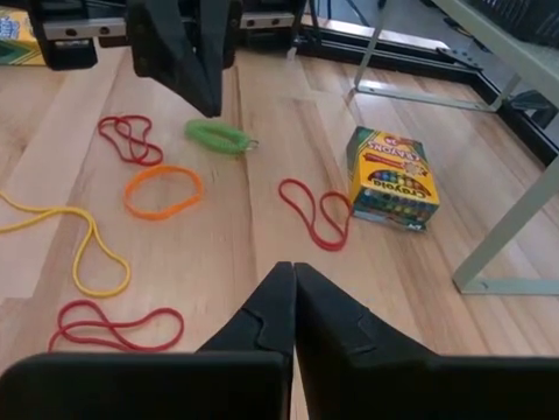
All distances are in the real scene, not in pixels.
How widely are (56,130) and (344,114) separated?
12.25 inches

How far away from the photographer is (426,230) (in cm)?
34.6

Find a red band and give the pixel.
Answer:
[310, 212]

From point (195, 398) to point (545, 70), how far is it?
29.3 centimetres

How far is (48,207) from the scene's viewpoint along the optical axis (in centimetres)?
26.5

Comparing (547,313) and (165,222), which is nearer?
(165,222)

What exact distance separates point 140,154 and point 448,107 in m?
0.440

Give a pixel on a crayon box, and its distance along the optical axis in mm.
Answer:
(394, 179), 344 mm

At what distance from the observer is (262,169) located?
35.2 cm

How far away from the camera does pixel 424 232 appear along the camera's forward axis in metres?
0.345

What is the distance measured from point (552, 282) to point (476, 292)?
87 millimetres

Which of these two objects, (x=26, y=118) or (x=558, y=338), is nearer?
(x=558, y=338)

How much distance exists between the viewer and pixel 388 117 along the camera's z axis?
1.596 ft

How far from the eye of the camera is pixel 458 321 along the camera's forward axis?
0.281m

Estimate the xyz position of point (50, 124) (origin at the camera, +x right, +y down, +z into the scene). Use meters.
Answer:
(-0.203, -0.076, 0.327)

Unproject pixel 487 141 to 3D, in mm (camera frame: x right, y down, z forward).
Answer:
(270, -89, 502)

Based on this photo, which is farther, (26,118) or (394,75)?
(394,75)

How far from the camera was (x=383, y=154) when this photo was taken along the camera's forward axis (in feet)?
1.206

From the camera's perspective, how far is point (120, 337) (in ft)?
0.697
